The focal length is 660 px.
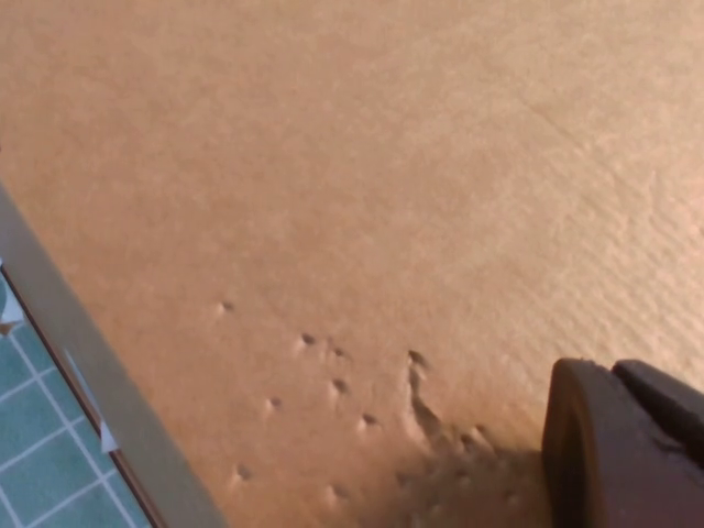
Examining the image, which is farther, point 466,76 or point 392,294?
point 466,76

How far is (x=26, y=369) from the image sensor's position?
0.389 metres

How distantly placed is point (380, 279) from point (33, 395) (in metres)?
0.320

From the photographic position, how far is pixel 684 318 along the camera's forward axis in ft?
0.437

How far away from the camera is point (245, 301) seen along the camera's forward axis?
0.124 metres

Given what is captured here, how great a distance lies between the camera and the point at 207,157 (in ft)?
0.456

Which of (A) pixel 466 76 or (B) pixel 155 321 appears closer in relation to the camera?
(B) pixel 155 321

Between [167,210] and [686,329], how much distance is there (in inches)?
4.12

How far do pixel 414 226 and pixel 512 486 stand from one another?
53mm

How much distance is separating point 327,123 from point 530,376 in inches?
2.70

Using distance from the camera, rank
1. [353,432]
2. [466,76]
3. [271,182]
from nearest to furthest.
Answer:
[353,432] < [271,182] < [466,76]

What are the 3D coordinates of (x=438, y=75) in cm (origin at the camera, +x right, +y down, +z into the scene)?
(2.2, -4.7, 15.8)

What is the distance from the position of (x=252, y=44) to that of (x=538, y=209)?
2.98 inches

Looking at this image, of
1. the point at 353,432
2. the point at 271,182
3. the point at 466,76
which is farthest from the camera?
the point at 466,76

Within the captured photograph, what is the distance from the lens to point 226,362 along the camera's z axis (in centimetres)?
11.9

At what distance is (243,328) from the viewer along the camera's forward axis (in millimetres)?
122

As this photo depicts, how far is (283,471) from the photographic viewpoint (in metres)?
0.111

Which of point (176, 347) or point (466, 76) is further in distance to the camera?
point (466, 76)

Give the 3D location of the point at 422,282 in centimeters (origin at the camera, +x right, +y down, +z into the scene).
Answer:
(1.5, 0.2, 13.0)

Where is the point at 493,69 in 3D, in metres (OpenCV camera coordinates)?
(0.035, -0.049, 0.161)

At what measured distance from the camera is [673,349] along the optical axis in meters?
0.130

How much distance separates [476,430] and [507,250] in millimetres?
39

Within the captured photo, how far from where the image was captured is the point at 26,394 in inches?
15.05
